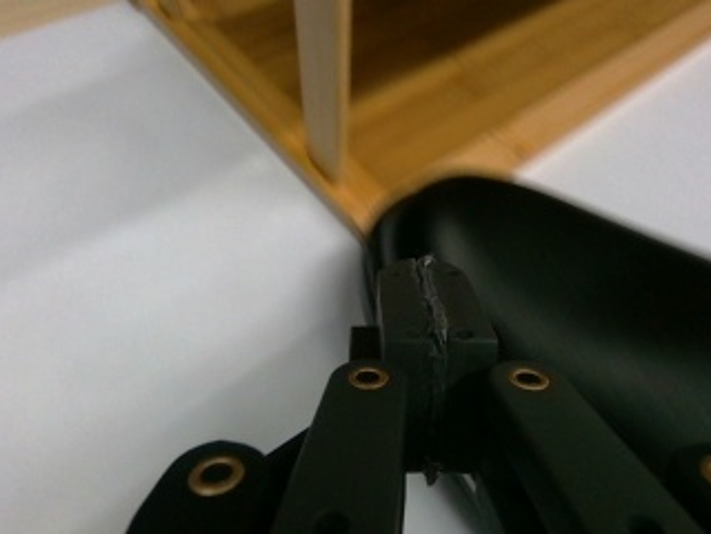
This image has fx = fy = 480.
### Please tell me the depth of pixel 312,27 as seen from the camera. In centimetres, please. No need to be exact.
16 cm

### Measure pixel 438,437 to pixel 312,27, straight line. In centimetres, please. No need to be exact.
14 cm

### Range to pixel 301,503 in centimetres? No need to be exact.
5 cm

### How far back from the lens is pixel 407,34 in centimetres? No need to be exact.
26 cm

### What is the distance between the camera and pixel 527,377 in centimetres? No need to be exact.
7 cm

